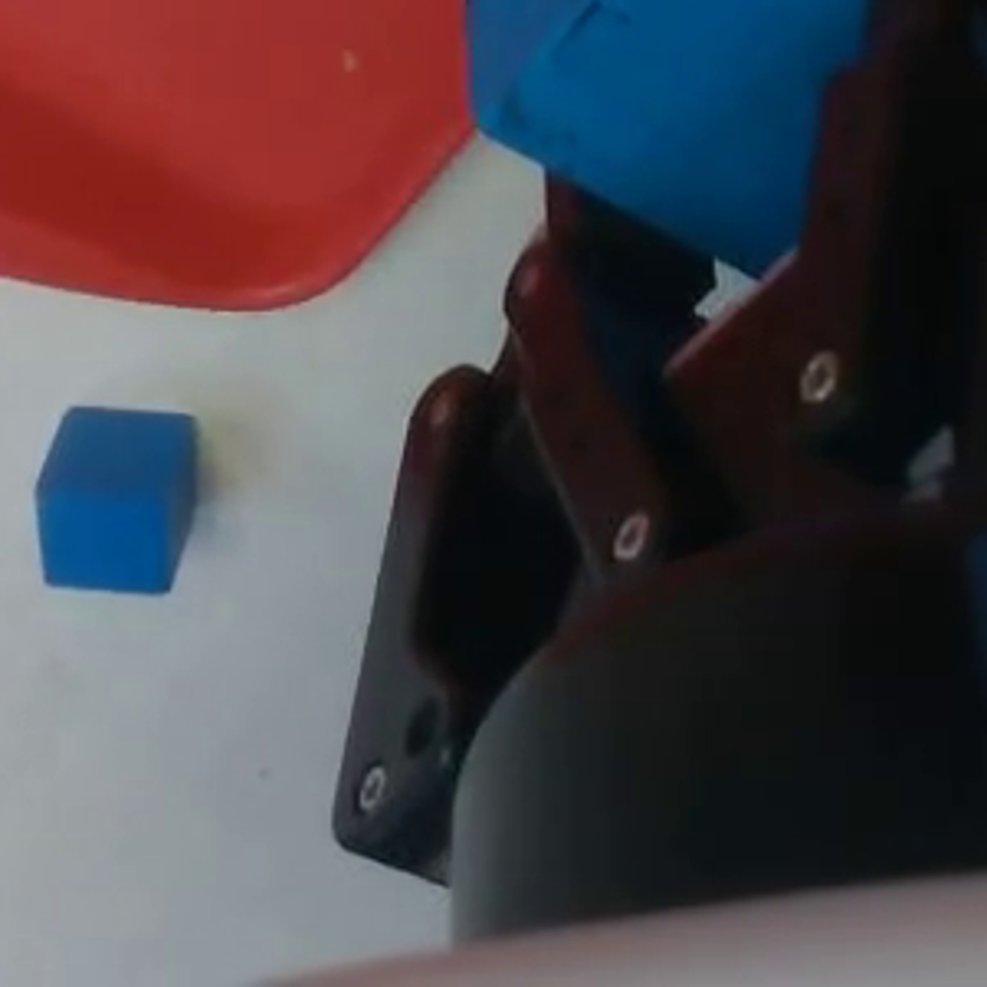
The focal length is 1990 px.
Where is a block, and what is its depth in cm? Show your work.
Position in the image: (119, 473)
Edge pixels: (109, 587), (122, 411)
Apparent size = sqrt((122 - 109)**2 + (587 - 411)**2) = 176 px
Physical size ~ 3.8 cm
Depth = focal length * physical size / apparent size = 1990 * 3.8 / 176 = 43.0 cm
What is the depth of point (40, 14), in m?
0.379
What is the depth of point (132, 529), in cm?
42.6
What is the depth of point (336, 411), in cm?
43.8
